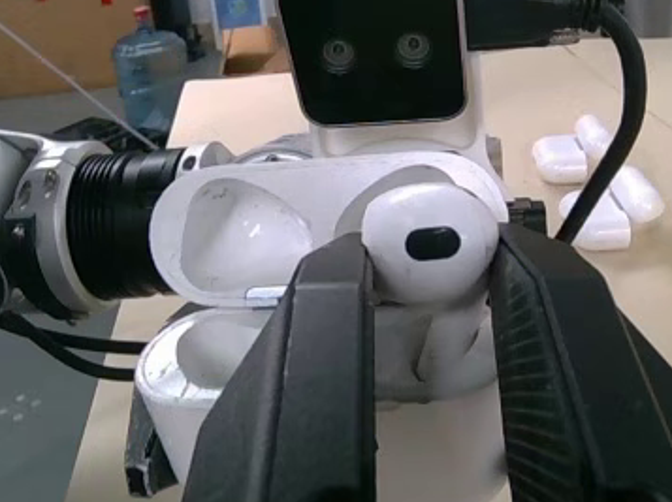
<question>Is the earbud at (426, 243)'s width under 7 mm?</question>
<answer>no</answer>
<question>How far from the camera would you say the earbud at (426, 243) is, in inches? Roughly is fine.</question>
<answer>approx. 4 in</answer>
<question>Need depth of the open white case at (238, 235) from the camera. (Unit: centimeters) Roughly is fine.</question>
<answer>approx. 15 cm</answer>
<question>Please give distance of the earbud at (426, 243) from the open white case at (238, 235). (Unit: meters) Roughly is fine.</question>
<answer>approx. 0.06 m</answer>
